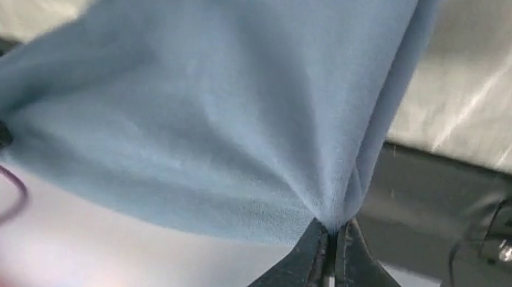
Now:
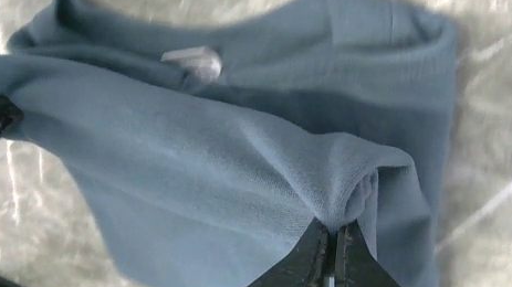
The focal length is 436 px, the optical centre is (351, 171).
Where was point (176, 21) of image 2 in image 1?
out of view
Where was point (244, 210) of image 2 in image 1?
moved
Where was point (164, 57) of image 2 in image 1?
out of view
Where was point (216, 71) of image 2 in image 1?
out of view
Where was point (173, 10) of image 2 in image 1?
out of view
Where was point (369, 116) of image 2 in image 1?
out of view
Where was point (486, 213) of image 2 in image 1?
out of view
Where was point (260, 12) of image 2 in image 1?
out of view
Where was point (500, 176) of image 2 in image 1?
out of view
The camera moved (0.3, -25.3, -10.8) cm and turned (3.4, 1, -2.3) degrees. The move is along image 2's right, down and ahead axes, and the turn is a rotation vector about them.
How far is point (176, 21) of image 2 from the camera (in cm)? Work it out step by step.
Match in image 1: out of view, so can't triangulate
Estimated depth ≈ 21.6 cm
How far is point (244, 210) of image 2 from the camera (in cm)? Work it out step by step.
Match in image 1: it moved, so can't triangulate
Estimated depth ≈ 19.2 cm
